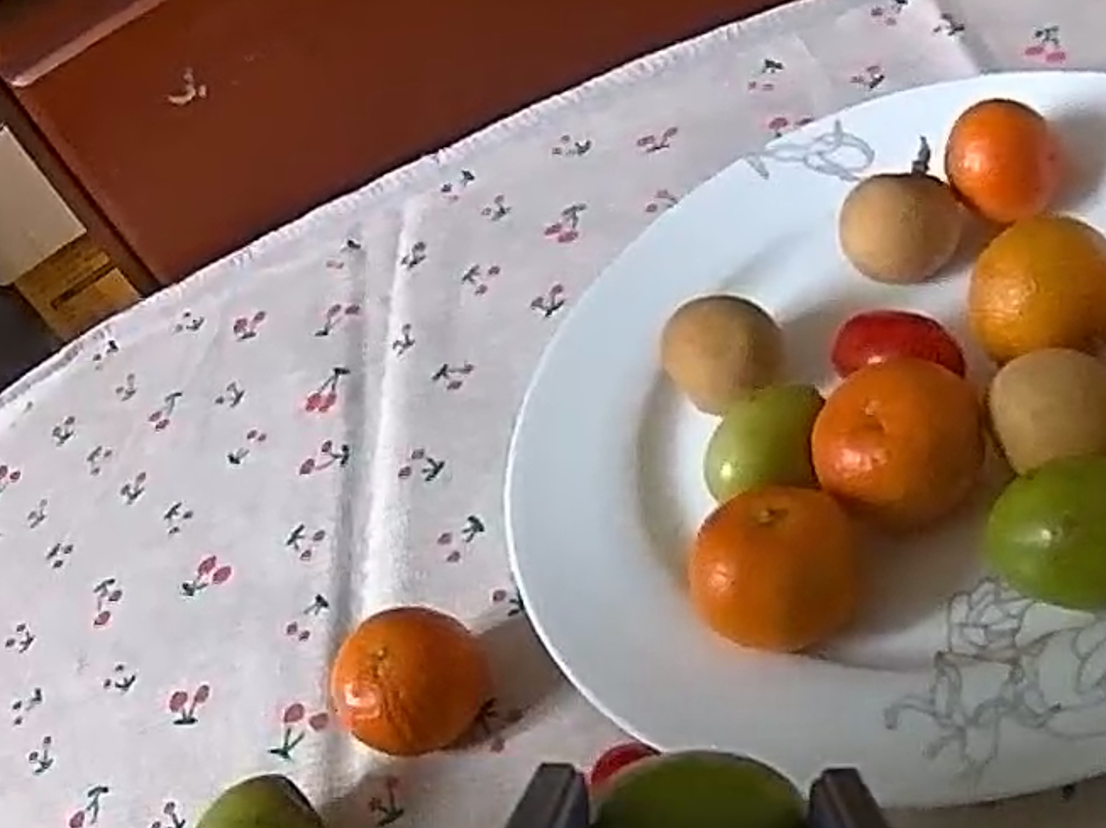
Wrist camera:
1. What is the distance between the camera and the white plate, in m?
0.216
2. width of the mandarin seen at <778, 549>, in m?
0.032
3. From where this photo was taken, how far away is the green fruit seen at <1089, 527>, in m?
0.206
